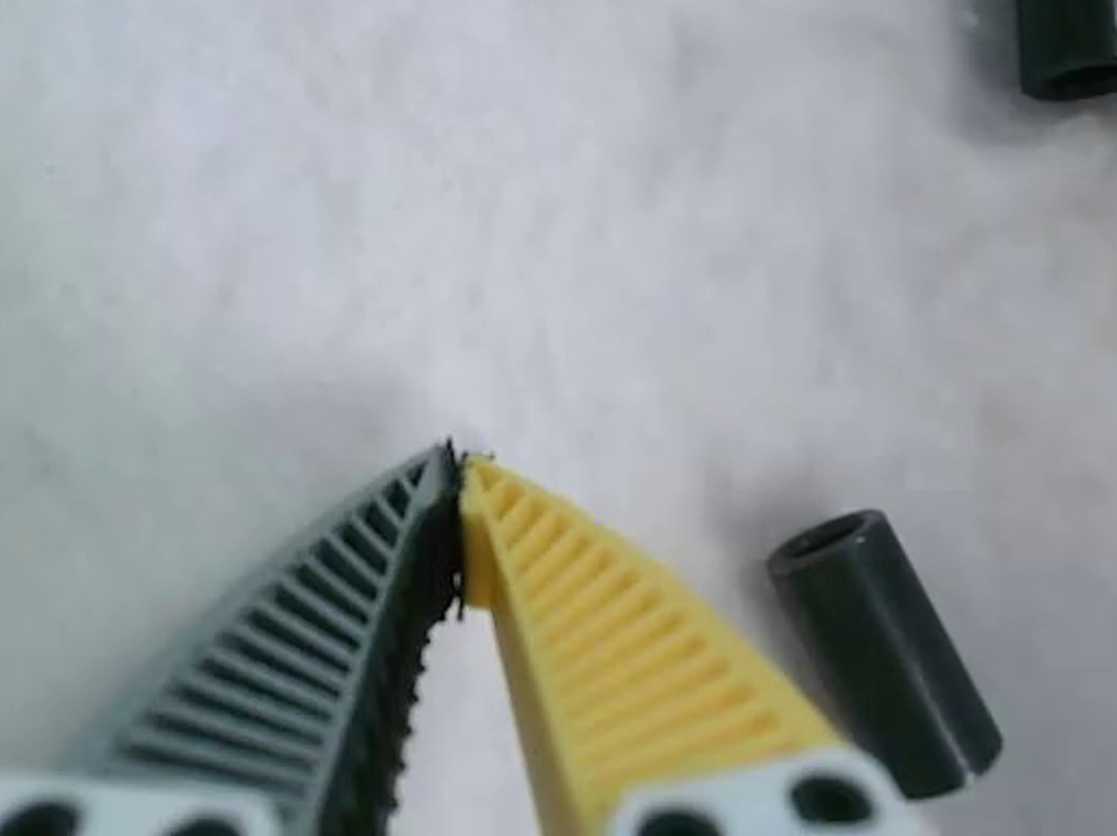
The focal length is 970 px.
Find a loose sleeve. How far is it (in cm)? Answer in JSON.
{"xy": [882, 653], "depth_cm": 12.8}
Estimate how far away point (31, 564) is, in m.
0.14
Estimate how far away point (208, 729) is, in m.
0.08
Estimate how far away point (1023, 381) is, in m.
0.15
